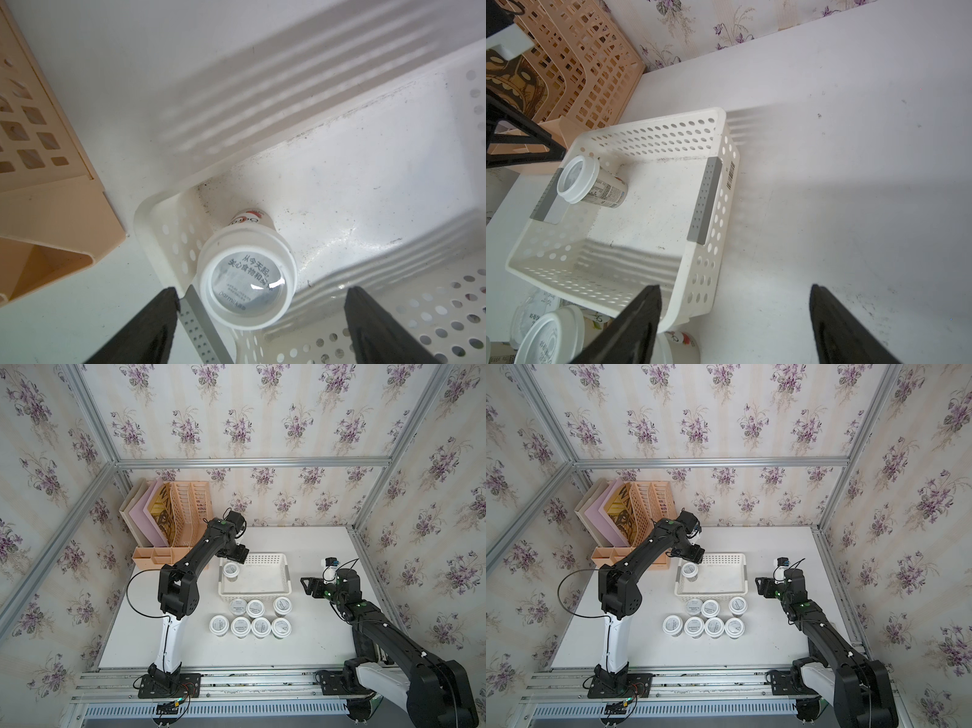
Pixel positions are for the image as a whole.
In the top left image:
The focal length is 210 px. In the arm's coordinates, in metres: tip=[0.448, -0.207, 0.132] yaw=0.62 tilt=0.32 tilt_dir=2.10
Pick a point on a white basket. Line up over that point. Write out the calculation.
White basket: at (483, 286)
Going straight down, the gripper lands at: (262, 254)
Gap right in the picture ≈ 0.210 m
Gap up in the picture ≈ -0.059 m
Picture right, in the arm's axes = (cos(yaw), sin(yaw)) = (cos(0.62), sin(0.62)) = (0.814, 0.581)
Picture up, in the arm's axes = (-sin(yaw), cos(yaw)) = (-0.581, 0.814)
Move = gap right × picture right + gap up × picture up = 0.210 × (0.814, 0.581) + (-0.059) × (-0.581, 0.814) = (0.205, 0.074) m
New position = tip + move = (0.448, -0.207) + (0.205, 0.074) = (0.653, -0.133) m
Length of the move = √(0.205² + 0.074²) = 0.218 m
Lined up before the move (within 0.02 m)? 0.218 ≥ 0.02, so no
